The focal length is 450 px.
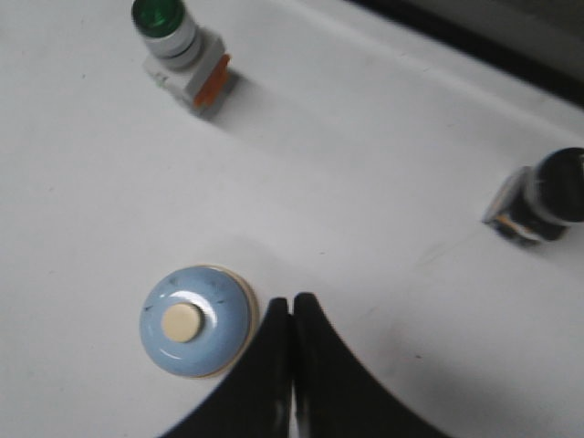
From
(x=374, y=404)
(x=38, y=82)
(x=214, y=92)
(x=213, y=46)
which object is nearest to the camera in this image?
(x=374, y=404)

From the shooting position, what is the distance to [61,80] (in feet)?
0.972

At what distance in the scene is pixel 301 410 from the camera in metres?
0.093

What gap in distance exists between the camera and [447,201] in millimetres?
267

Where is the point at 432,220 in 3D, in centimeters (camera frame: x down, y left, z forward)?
(0.7, -8.4, 26.6)

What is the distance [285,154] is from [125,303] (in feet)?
0.428

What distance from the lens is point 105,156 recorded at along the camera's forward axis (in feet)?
0.936

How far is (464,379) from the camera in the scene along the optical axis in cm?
24.8

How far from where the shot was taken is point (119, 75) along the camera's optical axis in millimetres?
295

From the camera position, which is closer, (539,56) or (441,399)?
(441,399)

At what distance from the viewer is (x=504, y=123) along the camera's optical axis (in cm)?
27.3

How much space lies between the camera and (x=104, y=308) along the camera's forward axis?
267 millimetres

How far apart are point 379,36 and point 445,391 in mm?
216

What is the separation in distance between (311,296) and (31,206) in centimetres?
23.9

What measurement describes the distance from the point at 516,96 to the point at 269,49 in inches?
6.12

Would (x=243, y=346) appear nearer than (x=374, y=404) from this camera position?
No

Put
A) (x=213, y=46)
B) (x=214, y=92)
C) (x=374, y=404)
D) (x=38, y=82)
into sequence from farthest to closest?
(x=38, y=82) → (x=214, y=92) → (x=213, y=46) → (x=374, y=404)

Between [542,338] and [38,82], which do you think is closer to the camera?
[542,338]

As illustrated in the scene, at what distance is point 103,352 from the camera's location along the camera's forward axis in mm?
262

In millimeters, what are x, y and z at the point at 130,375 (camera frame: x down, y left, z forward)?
(95, 90, 259)

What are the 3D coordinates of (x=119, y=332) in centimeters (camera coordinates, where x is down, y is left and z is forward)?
(7.2, 9.9, 26.4)

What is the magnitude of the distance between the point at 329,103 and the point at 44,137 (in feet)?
0.602

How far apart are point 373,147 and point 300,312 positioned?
191 millimetres
